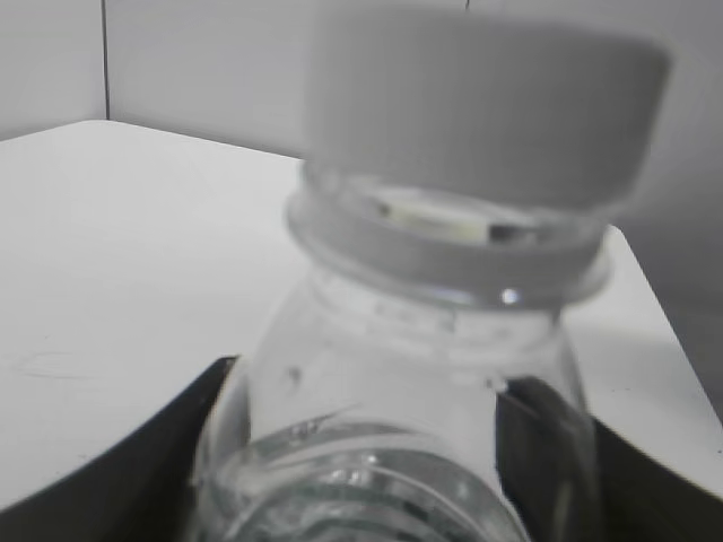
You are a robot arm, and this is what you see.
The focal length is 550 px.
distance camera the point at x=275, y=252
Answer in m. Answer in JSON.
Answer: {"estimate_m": 0.400}
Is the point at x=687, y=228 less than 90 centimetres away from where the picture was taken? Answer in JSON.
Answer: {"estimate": true}
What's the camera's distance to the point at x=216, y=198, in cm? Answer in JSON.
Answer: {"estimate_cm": 47.4}
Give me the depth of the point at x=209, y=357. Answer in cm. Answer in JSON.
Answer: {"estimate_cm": 27.7}
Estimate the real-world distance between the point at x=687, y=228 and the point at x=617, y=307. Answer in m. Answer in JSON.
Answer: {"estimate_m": 0.171}
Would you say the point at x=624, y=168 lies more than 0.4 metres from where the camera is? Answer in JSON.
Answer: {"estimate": true}
